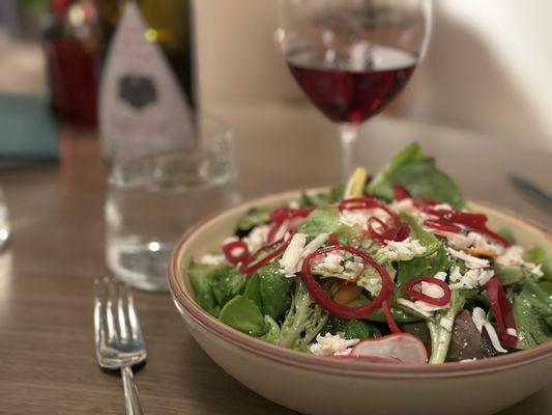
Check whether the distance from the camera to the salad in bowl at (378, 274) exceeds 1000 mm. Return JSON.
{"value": false}

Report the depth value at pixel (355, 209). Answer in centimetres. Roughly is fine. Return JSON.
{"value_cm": 65}

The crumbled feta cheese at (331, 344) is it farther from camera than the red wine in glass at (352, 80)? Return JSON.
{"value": false}

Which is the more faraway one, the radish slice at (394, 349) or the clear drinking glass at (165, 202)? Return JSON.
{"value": "clear drinking glass"}

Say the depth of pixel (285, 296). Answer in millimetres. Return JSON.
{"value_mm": 607}

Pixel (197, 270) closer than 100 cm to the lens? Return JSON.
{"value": true}

